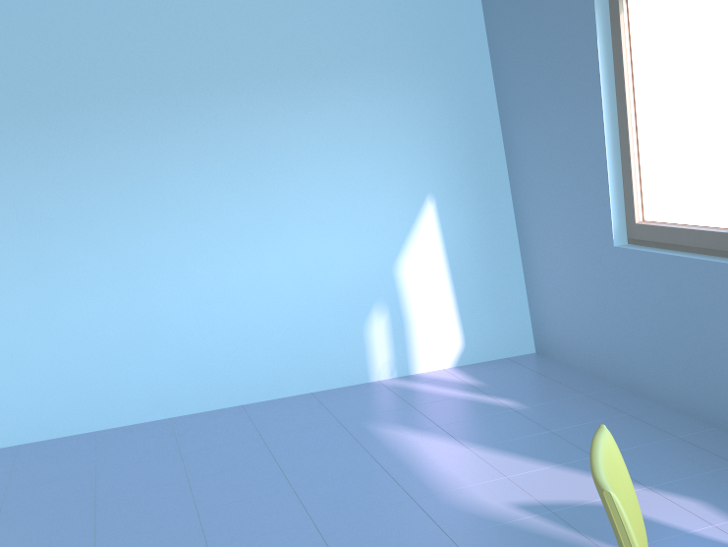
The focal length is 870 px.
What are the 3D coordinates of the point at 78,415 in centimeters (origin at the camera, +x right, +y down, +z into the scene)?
(-150, 75, 458)

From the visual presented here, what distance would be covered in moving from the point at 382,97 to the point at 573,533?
2809mm

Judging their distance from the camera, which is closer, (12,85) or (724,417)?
(724,417)

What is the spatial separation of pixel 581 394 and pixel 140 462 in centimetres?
214

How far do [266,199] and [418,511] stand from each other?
2.12 m

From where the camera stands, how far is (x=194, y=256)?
15.2 ft

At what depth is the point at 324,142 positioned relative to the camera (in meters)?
4.84

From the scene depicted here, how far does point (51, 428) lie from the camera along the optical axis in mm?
4550

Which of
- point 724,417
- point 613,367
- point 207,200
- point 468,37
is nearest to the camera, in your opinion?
point 724,417

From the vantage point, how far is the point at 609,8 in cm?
404

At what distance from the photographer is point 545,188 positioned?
4.74 metres

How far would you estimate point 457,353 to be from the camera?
505 cm

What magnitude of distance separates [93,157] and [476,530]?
2.76 m

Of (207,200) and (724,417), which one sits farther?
(207,200)

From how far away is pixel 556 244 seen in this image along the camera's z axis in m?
4.72

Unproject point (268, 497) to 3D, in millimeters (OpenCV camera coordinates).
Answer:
(-380, 888, 3486)

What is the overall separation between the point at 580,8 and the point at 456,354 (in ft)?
6.61

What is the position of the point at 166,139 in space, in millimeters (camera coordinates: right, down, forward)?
(-1052, -714, 4601)

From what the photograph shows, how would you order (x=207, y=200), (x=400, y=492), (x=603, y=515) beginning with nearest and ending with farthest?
(x=603, y=515), (x=400, y=492), (x=207, y=200)

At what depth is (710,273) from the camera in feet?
11.7

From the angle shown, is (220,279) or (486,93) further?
(486,93)

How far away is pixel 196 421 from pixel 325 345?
2.67 ft

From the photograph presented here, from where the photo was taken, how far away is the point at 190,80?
4642 mm
